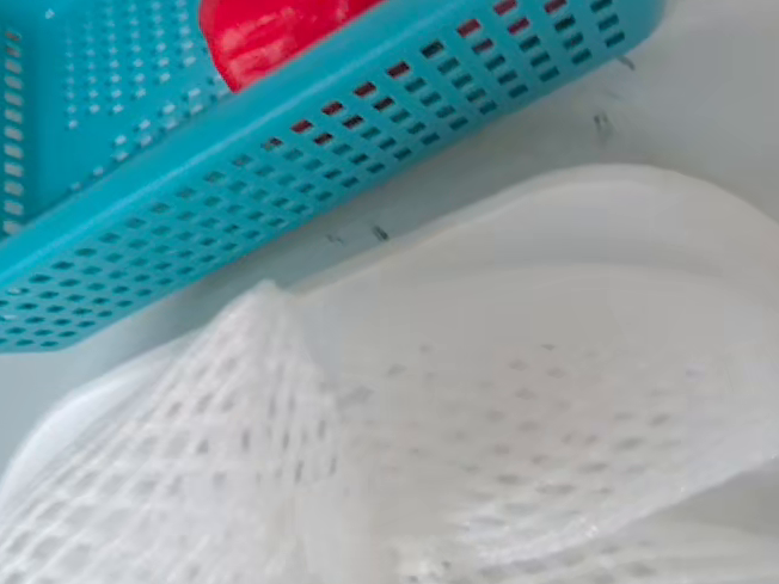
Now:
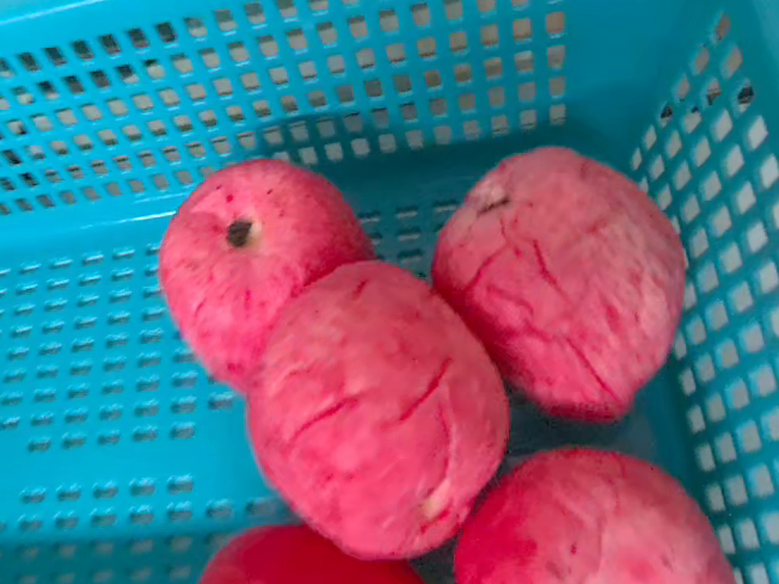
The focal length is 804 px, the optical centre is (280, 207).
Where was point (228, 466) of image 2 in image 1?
hidden
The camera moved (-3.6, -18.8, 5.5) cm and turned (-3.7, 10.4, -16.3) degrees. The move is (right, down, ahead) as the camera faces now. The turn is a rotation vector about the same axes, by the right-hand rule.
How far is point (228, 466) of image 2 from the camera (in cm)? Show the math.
Match in image 1: hidden, so can't triangulate
Depth by eye: about 29.2 cm
